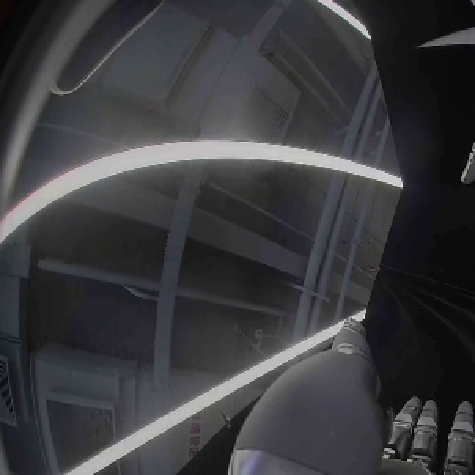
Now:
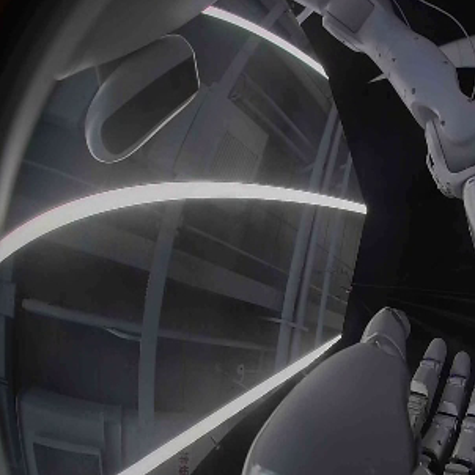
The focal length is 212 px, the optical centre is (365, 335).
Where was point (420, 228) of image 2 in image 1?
[459, 218]
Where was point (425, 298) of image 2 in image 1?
[457, 296]
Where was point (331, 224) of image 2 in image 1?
[361, 193]
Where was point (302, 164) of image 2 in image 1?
[336, 126]
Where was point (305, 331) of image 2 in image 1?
[327, 301]
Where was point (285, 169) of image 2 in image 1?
[317, 130]
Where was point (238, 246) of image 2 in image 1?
[263, 207]
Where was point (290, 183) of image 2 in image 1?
[321, 145]
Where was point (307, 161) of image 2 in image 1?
[341, 123]
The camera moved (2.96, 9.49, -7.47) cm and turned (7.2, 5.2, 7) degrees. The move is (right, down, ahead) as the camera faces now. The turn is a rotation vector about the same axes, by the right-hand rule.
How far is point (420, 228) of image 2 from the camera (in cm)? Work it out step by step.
Match in image 1: (459, 218)
Lens distortion: too large to triangulate
Estimated depth ≈ 136.8 cm
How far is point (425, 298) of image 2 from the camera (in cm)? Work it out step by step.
Match in image 1: (457, 296)
Lens distortion: too large to triangulate
Estimated depth ≈ 120.5 cm
